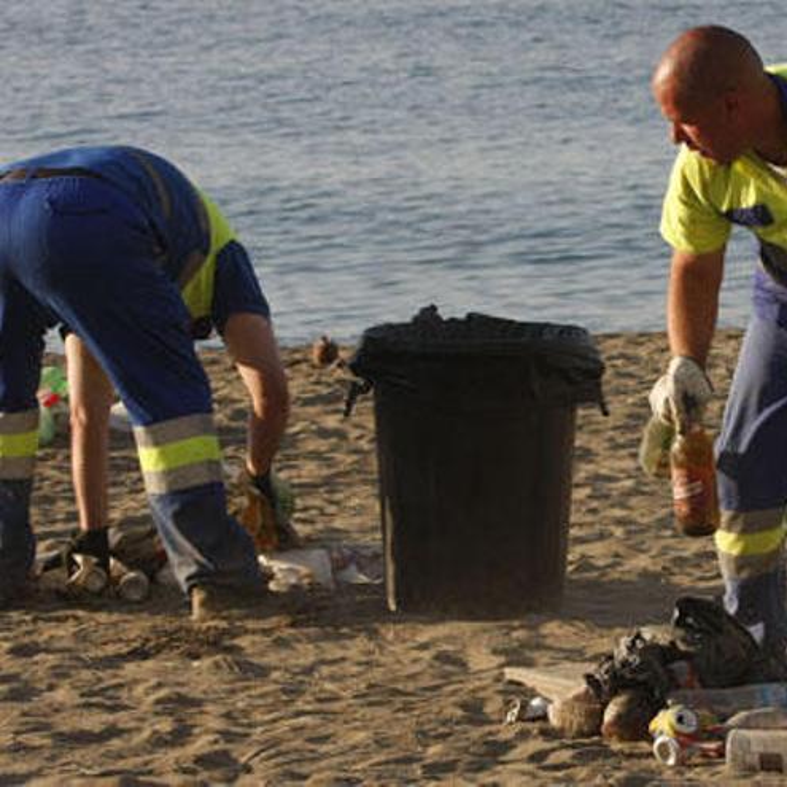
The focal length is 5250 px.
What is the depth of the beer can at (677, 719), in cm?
1184.4
